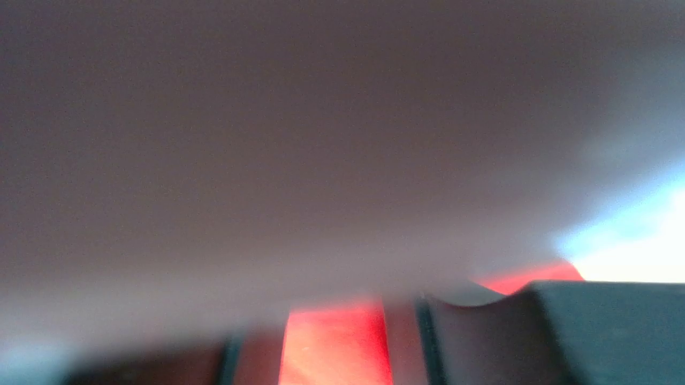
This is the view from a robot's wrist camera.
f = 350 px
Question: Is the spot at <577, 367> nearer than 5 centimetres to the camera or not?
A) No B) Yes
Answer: B) Yes

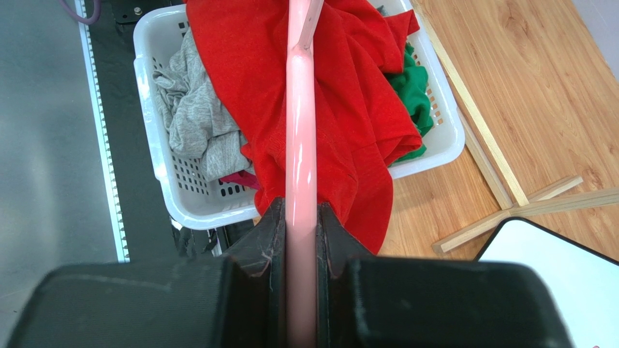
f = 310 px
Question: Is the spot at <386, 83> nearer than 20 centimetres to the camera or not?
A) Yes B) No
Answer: B) No

